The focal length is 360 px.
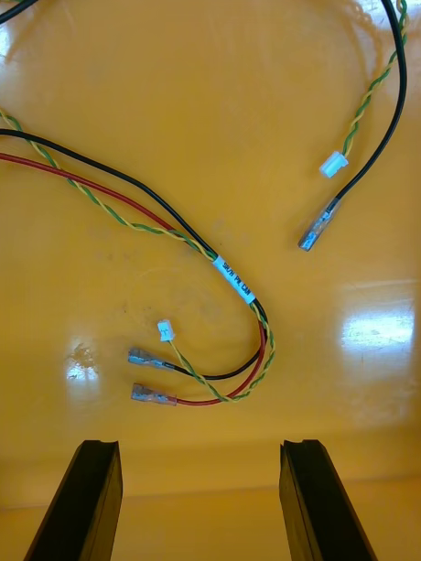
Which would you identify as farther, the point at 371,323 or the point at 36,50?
the point at 371,323

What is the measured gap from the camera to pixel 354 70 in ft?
0.392

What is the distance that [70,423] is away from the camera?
7.24 inches

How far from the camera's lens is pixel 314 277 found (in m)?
0.153

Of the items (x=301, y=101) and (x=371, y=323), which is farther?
(x=371, y=323)

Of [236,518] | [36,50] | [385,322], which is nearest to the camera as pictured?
[36,50]

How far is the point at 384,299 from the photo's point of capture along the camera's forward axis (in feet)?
0.526

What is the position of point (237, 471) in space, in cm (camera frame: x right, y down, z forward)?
(1.5, 10.9, 20.7)

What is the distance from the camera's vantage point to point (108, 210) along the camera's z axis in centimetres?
13.2

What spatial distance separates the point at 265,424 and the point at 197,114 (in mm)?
152

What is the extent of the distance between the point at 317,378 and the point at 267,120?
0.121 metres

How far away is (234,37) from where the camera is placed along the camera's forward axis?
113mm

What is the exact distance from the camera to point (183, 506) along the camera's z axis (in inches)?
8.34

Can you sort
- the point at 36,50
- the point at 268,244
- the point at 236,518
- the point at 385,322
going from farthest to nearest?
the point at 236,518, the point at 385,322, the point at 268,244, the point at 36,50

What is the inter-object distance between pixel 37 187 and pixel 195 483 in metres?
0.181

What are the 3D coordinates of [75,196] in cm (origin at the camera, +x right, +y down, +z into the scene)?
(-5.0, -3.1, 13.3)

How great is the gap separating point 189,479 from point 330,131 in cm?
19.4

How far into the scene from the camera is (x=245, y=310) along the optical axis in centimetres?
15.9

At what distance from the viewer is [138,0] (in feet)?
0.353

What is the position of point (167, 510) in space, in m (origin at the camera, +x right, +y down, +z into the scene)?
(-0.025, 0.135, 0.211)

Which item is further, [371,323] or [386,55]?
[371,323]

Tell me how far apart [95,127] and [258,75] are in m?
0.058

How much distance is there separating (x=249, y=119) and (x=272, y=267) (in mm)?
58
